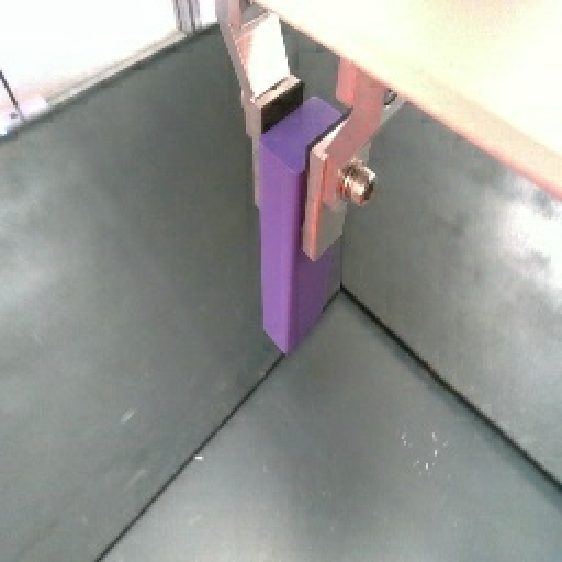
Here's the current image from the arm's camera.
How far away from the viewer does pixel (130, 394) sit in meters? Digits only.
0.249
Find the distance between pixel (34, 273) and the camera. (in meters) Digits only.
0.220
Judging from the image, how far is pixel (468, 328) from pixel (130, 394) in meters? Digits only.
0.268
How far are pixel (227, 121) and pixel (391, 277) from each other in meters? Digits only.
0.179
How far from the camera would you say pixel (172, 341) is in meters? Digits only.
0.263
